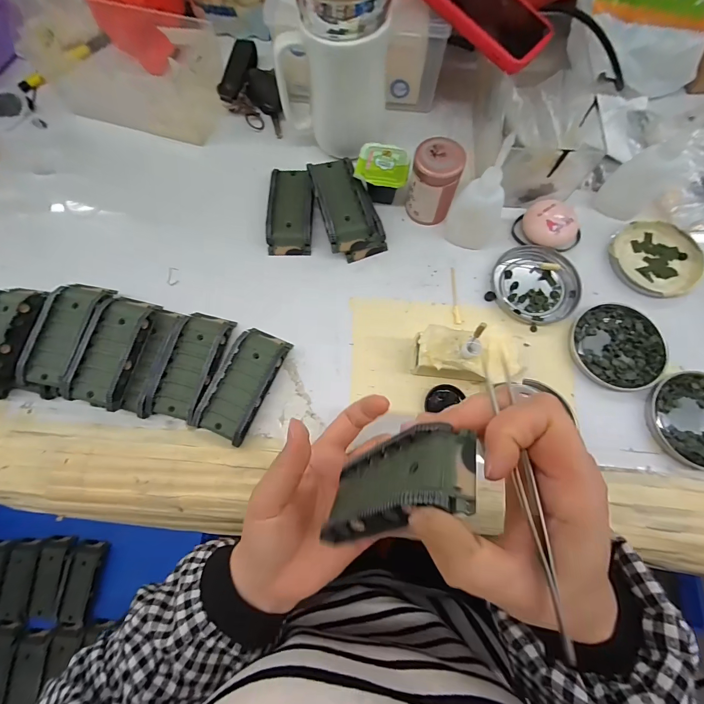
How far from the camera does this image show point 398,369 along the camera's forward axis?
0.31 meters

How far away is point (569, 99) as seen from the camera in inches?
14.13

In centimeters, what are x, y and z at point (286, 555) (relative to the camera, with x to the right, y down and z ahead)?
(-4.0, 12.3, 21.0)

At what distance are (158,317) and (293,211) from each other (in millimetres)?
164

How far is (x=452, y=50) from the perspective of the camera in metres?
0.40

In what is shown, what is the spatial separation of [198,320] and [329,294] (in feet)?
0.41

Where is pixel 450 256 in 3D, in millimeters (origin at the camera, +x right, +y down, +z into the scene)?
(97, -95, 341)

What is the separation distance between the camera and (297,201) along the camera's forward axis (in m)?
0.35

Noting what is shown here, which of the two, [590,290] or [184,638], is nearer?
[184,638]

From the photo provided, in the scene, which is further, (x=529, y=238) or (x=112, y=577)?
(x=112, y=577)

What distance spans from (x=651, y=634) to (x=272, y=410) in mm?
269

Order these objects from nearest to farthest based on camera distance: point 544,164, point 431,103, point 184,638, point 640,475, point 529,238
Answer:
point 184,638 → point 640,475 → point 544,164 → point 529,238 → point 431,103

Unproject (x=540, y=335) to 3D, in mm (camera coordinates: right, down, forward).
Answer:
(171, -15, 315)

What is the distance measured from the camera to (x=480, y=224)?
31.2 cm

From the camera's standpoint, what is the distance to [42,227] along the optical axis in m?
0.39

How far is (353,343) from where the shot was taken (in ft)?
1.04

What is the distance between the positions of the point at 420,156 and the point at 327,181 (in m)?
0.10

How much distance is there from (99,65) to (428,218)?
42.7 cm

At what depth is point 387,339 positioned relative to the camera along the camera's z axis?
318 millimetres

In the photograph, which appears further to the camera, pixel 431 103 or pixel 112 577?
pixel 112 577

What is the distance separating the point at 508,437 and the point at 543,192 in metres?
0.29

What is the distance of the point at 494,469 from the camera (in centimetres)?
14.8

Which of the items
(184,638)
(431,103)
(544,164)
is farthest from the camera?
(431,103)
